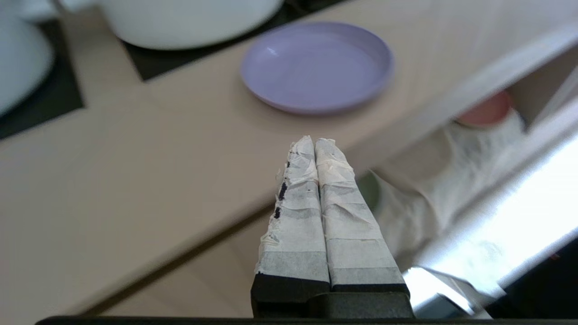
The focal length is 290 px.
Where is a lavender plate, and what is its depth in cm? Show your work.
Location: (318, 66)
Edge pixels: (241, 68), (393, 68)
Size in the image = 393 - 241 = 152 px
Real size: about 19.7 cm
Depth = focal length * real size / size in the image = 290 * 19.7 / 152 = 37.6 cm
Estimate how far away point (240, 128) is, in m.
0.355
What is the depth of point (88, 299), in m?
0.247
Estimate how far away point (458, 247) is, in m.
1.084
